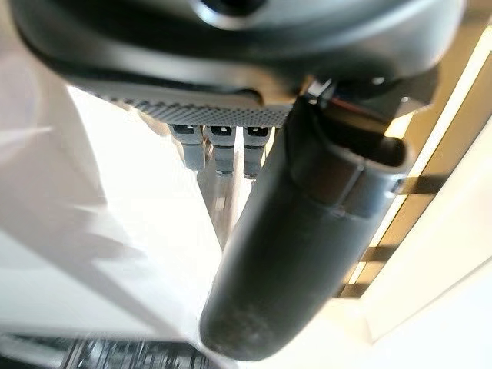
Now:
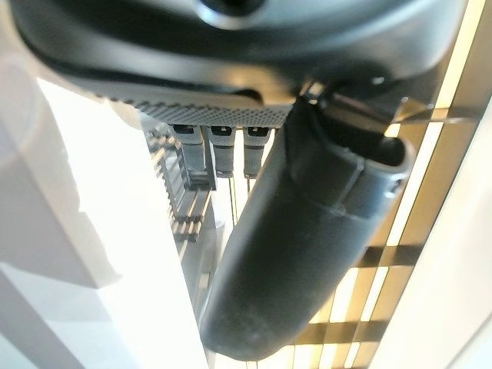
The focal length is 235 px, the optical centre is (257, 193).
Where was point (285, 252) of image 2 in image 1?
on the gripper
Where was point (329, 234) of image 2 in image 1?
on the gripper
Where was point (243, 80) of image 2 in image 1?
moved
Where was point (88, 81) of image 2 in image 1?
on the gripper
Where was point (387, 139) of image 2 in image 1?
on the gripper
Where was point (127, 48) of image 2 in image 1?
on the gripper
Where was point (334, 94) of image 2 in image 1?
on the gripper
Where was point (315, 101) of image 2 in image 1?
on the gripper
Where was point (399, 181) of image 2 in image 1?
on the gripper
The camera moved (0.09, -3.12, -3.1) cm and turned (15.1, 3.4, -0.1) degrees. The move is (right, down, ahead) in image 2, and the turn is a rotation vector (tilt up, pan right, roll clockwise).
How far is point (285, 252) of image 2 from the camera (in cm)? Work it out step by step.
Match in image 1: it moves with the camera, so can't triangulate
Depth ≈ 5.7 cm
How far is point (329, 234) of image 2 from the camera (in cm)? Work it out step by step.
Match in image 1: it moves with the camera, so can't triangulate
Depth ≈ 5.3 cm
